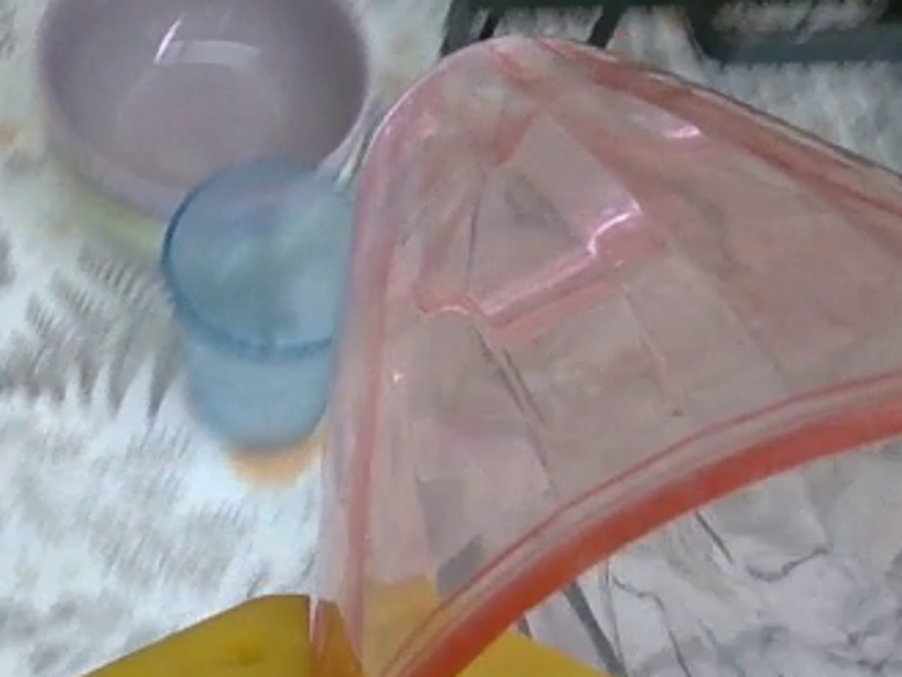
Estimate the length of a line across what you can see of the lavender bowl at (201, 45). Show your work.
Physical size ≈ 15.5 cm
Edges: (48, 132), (345, 3)
Size in the image = √((345 − 48)² + (132 − 3)²) = 324 px
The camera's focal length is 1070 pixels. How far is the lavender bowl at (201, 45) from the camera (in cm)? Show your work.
Distance from the camera = focal length × physical size ÷ size in the image = 1070 × 15.5 ÷ 324 = 51.2 cm
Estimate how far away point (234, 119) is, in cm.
55.1
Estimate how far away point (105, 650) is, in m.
0.460
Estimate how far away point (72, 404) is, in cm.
51.0
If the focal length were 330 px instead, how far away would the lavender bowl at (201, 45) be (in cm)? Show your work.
Distance from the camera = focal length × physical size ÷ size in the image = 330 × 15.5 ÷ 324 = 15.8 cm
